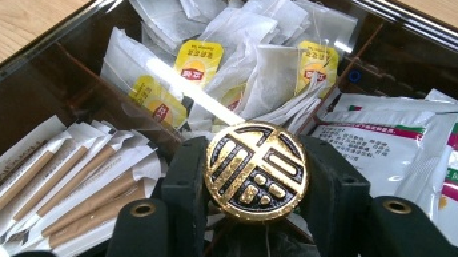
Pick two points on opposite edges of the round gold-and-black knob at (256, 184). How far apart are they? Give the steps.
Physical span: about 3.1 cm
Edges: (256, 121), (256, 221)
Span in pixels = 221 - 121 = 100 px
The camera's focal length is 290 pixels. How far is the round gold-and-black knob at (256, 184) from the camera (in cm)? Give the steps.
Depth = focal length * physical span / span in pixels = 290 * 3.1 / 100 = 9.0 cm
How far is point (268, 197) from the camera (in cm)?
8.1
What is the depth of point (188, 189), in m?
0.07
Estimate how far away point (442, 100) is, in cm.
15.6
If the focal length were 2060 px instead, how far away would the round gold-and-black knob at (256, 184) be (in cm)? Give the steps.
Depth = focal length * physical span / span in pixels = 2060 * 3.1 / 100 = 63.9 cm
